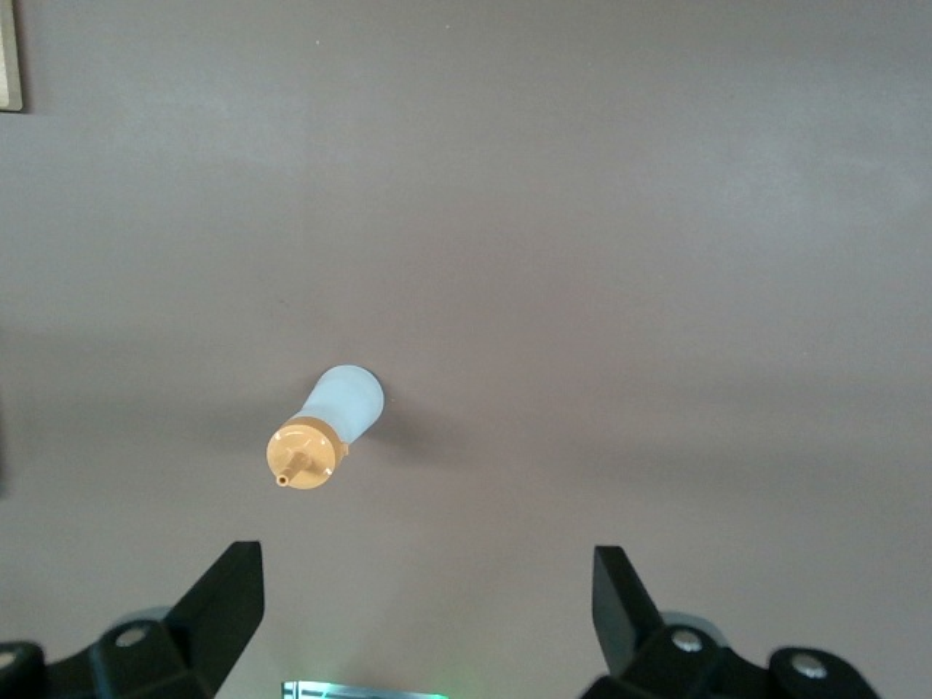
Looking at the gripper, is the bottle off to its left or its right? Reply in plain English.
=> That's left.
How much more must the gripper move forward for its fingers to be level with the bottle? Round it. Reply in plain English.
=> 13in forward.
